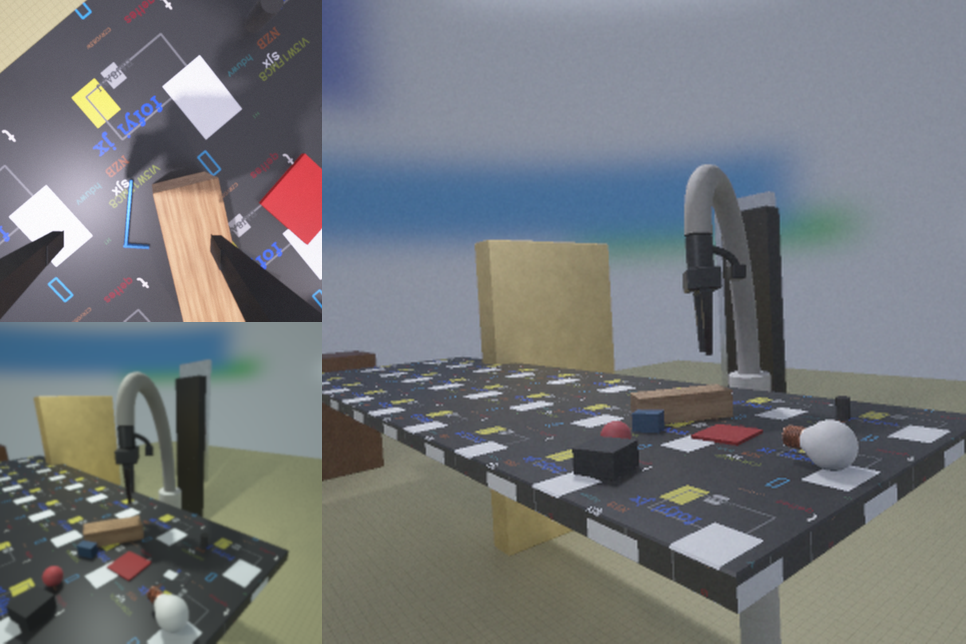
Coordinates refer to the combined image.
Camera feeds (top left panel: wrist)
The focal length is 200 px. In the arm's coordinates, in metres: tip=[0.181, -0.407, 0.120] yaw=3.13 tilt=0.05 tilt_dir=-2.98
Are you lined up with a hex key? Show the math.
Hex key: pixel (128, 220)
Spot straight below the gripper: (141, 199)
Offset right in the picture ≈ -0.014 m
Offset up in the picture ≈ -0.022 m
Picture right, in the arm's axes = (cos(yaw), sin(yaw)) = (cos(3.13), sin(3.13)) = (-1.000, 0.012)
Picture up, in the arm's axes = (-sin(yaw), cos(yaw)) = (-0.012, -1.000)
Move = offset right · picture right + offset up · picture up = -0.014 · (-1.000, 0.012) + (-0.022) · (-0.012, -1.000) = (0.014, 0.022) m
Target = tip + move = (0.181, -0.407) + (0.014, 0.022) = (0.195, -0.385) m
Length of the move = √(0.014² + 0.022²) = 0.026 m
Lined up (within 0.02 m)? 0.026 ≥ 0.02, so no
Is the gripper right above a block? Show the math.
Block: pixel (189, 245)
Spot straight below the gripper: (141, 199)
Offset right in the picture ≈ 0.043 m
Offset up in the picture ≈ -0.028 m
Picture right, in the arm's axes = (cos(yaw), sin(yaw)) = (cos(3.13), sin(3.13)) = (-1.000, 0.012)
Picture up, in the arm's axes = (-sin(yaw), cos(yaw)) = (-0.012, -1.000)
Move = offset right · picture right + offset up · picture up = 0.043 · (-1.000, 0.012) + (-0.028) · (-0.012, -1.000) = (-0.043, 0.029) m
Target = tip + move = (0.181, -0.407) + (-0.043, 0.029) = (0.138, -0.378) m
Length of the move = √((-0.043)² + 0.029²) = 0.052 m
Lined up (within 0.02 m)? 0.052 ≥ 0.02, so no
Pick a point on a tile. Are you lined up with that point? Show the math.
Tile: pixel (305, 198)
Spot straight below the gripper: (141, 199)
Offset right in the picture ≈ 0.179 m
Offset up in the picture ≈ 0.005 m
Picture right, in the arm's axes = (cos(yaw), sin(yaw)) = (cos(3.13), sin(3.13)) = (-1.000, 0.012)
Picture up, in the arm's axes = (-sin(yaw), cos(yaw)) = (-0.012, -1.000)
Move = offset right · picture right + offset up · picture up = 0.179 · (-1.000, 0.012) + 0.005 · (-0.012, -1.000) = (-0.179, -0.003) m
Target = tip + move = (0.181, -0.407) + (-0.179, -0.003) = (0.002, -0.410) m
Length of the move = √((-0.179)² + (-0.003)²) = 0.179 m
Lined up (within 0.02 m)? 0.179 ≥ 0.02, so no
